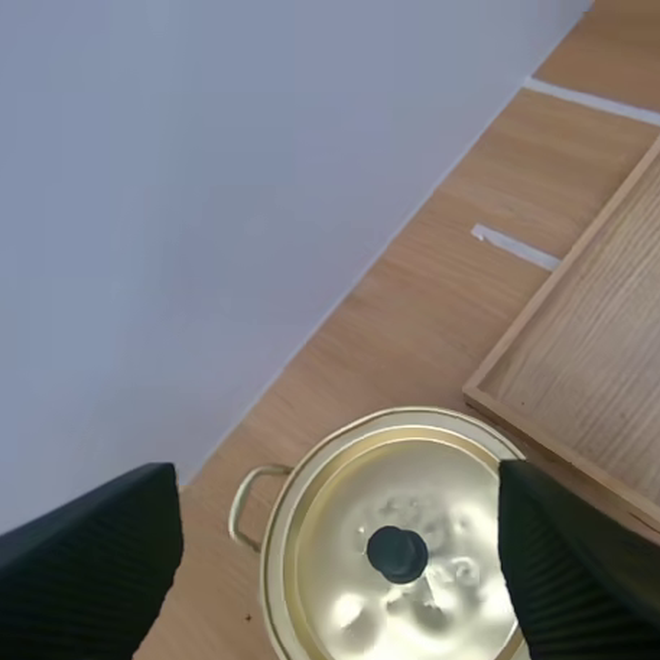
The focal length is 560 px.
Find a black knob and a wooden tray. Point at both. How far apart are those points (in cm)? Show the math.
Black knob: pixel (397, 552), depth ~ 28.0 cm
Wooden tray: pixel (649, 354), depth ~ 37.7 cm
Difference across the image ~ 19.5 cm
Depth difference = 37.7 - 28.0 = 9.7 cm
Total distance = sqrt(difference across the image**2 + depth difference**2) = sqrt(19.5**2 + 9.7**2) = 21.8 cm
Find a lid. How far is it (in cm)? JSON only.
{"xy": [389, 598], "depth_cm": 29.4}
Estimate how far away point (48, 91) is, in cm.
24.9
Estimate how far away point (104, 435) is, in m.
0.36
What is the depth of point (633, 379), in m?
0.37
